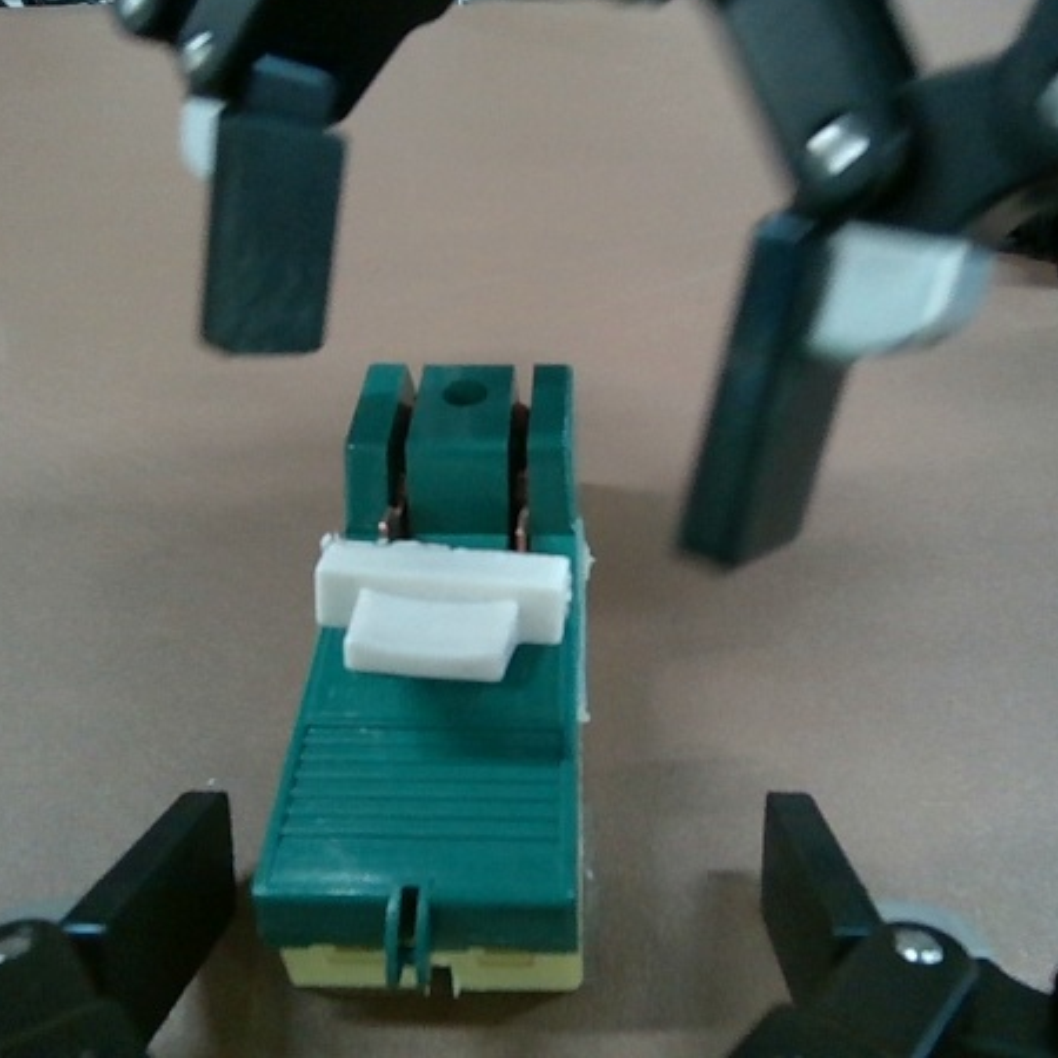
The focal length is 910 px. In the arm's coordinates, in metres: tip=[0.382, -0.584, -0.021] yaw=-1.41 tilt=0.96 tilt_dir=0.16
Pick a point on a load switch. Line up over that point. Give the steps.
Load switch: pixel (436, 730)
Spot straight below the gripper: (498, 848)
Error right in the image ≈ -0.006 m
Error up in the image ≈ -0.005 m (measured parallel to the ground, though from here the point appears above the landing spot)
Image right, in the arm's axes = (cos(yaw), sin(yaw)) = (cos(-1.41), sin(-1.41)) = (0.160, -0.987)
Image up, in the arm's axes = (-sin(yaw), cos(yaw)) = (0.987, 0.160)
Move = error right × image right + error up × image up = -0.006 × (0.160, -0.987) + (-0.005) × (0.987, 0.160) = (-0.006, 0.005) m
Target = tip + move = (0.382, -0.584) + (-0.006, 0.005) = (0.376, -0.579) m
Length of the move = √((-0.006)² + 0.005²) = 0.008 m
Lined up before moving (within 0.02 m)? 0.008 < 0.02, so yes
